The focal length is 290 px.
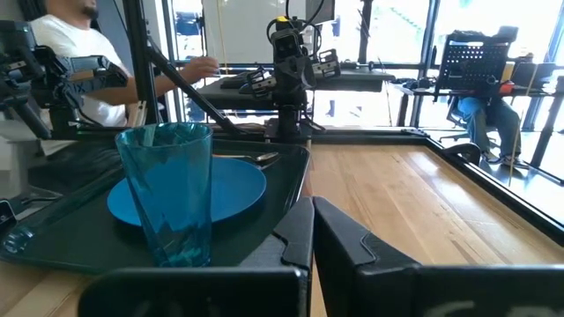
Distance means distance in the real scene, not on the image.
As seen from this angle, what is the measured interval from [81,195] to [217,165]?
0.228 metres

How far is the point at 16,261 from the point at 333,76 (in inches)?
22.07

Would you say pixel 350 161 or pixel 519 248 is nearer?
pixel 519 248

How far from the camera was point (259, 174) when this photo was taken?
512 millimetres

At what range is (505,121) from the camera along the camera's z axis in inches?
109.86

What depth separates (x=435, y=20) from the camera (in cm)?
326.8

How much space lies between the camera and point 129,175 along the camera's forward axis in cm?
25.8

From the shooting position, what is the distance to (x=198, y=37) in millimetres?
3352

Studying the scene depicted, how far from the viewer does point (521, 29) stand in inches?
81.88

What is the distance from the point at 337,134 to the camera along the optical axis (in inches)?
31.71

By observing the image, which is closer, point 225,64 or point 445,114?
point 225,64

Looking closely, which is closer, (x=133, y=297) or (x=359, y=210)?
(x=133, y=297)

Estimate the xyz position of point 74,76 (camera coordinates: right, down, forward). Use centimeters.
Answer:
(-57.6, -22.3, 76.3)

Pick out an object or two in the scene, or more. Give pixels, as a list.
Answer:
- person (77, 39)

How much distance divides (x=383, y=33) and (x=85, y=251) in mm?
3706

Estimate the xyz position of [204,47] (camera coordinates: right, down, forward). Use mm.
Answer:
(-916, -1234, 3143)

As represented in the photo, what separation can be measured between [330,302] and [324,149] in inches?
25.71

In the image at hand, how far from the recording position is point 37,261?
0.311 meters
